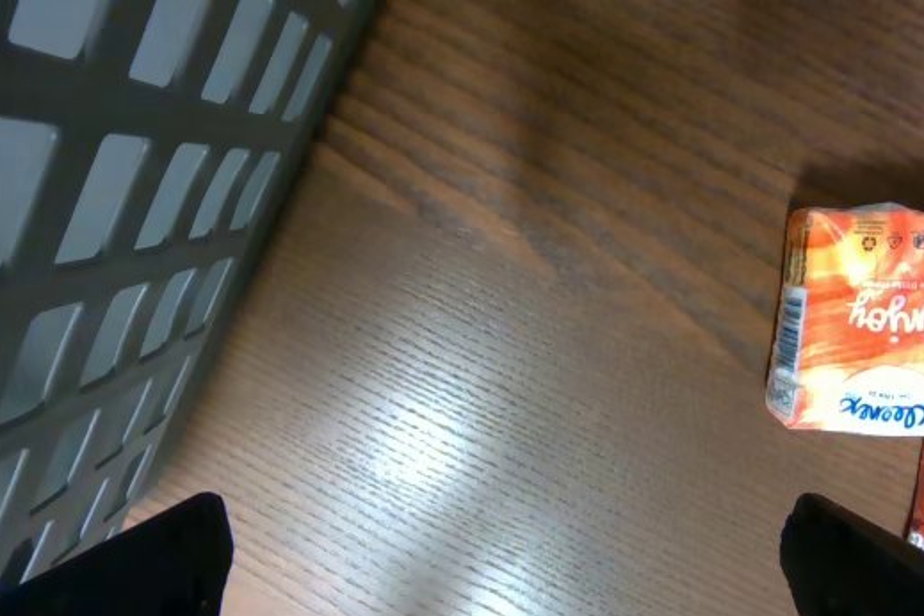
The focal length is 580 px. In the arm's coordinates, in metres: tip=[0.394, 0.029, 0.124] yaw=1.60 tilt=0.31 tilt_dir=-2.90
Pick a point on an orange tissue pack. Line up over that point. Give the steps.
Orange tissue pack: at (882, 259)
Going straight down, the gripper lands at: (525, 357)
Error right in the picture ≈ 0.115 m
Error up in the picture ≈ 0.041 m
Picture right, in the arm's axes = (cos(yaw), sin(yaw)) = (cos(1.60), sin(1.60)) = (-0.029, 1.000)
Picture up, in the arm's axes = (-sin(yaw), cos(yaw)) = (-1.000, -0.029)
Move = error right × picture right + error up × picture up = 0.115 × (-0.029, 1.000) + 0.041 × (-1.000, -0.029) = (-0.044, 0.114) m
Target = tip + move = (0.394, 0.029) + (-0.044, 0.114) = (0.350, 0.143) m
Distance to move = √((-0.044)² + 0.114²) = 0.122 m
Lined up before moving (within 0.02 m)? 0.122 ≥ 0.02, so no
